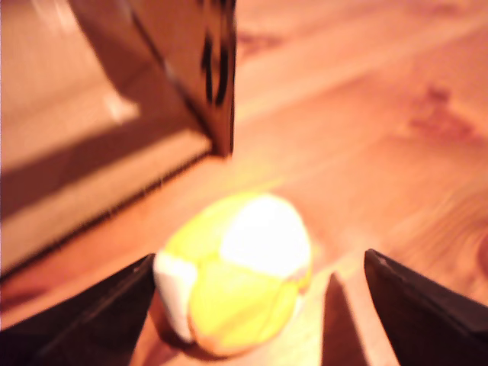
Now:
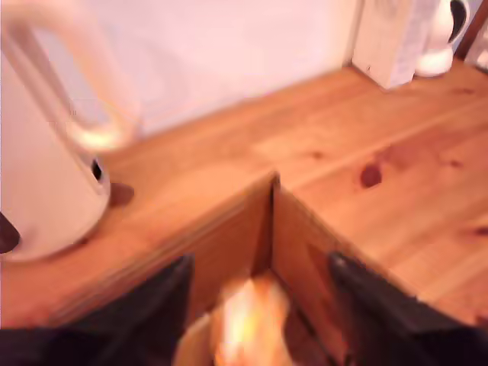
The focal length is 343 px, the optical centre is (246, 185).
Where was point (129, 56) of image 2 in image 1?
out of view
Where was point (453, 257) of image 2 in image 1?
[401, 25]
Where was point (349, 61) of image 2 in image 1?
out of view
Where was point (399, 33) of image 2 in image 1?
out of view
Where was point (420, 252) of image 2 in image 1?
[356, 18]
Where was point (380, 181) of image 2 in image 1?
out of view
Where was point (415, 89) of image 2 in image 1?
out of view
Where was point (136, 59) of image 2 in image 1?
out of view
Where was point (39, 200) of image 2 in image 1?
out of view
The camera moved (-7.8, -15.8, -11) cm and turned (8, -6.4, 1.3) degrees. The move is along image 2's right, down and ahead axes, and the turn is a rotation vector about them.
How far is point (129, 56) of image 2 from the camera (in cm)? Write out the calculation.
Same point in image 1: out of view, so can't triangulate
Depth ≈ 39.7 cm
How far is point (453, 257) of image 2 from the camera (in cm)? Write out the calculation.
Same point in image 1: (401, 25)
Lens distortion: small
Without the rotation = (401, 25) rotated by (-8, 6.4, -1.3) degrees = (436, 69)
Disparity in y = 69 - 257 = -188 px
Pixels from centre = 69 - 185 = -116 px
Depth = (focal length · move down - pixels from centre · move ahead) / disparity = (343 · (-15.8) - (-116) · (-11)) / (-188) = (-5419.4 - 1276) / (-188) = -6695.4 / (-188) = 35.6 cm
